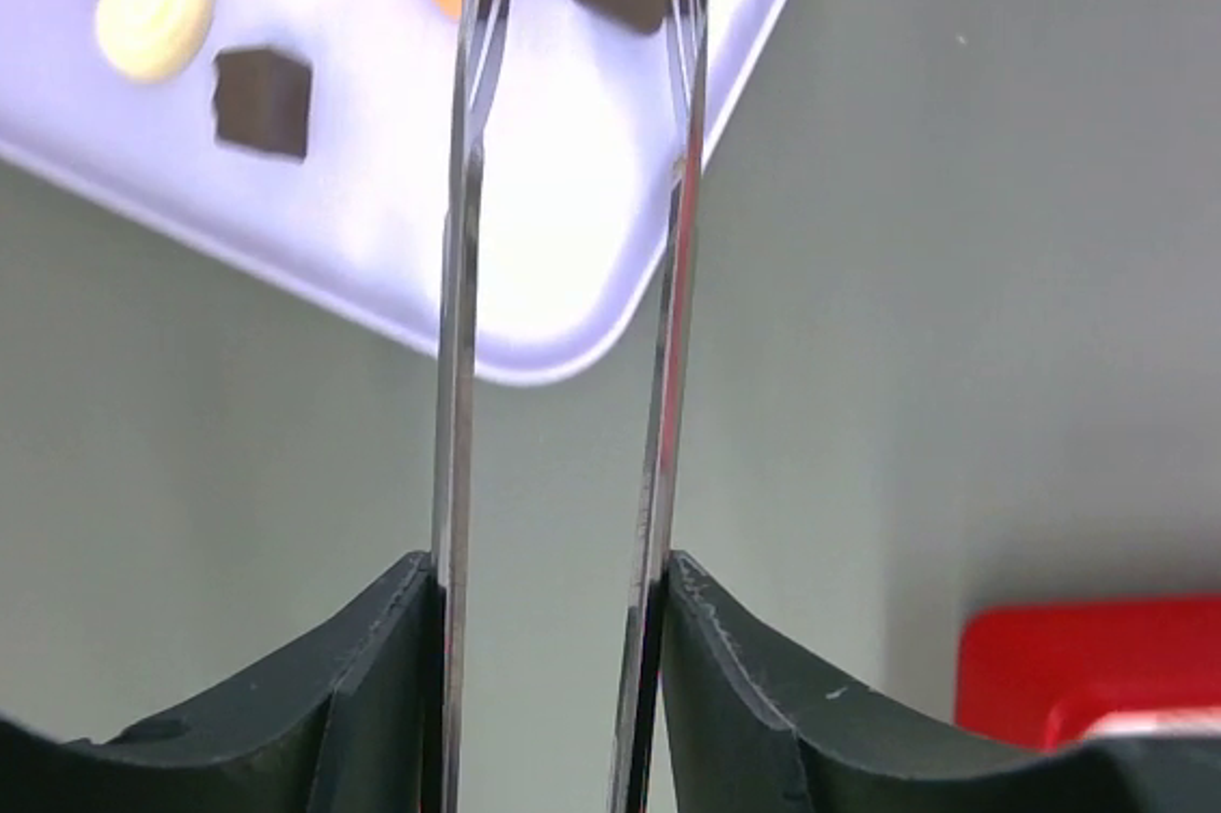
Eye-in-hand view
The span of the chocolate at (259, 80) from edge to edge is 26mm.
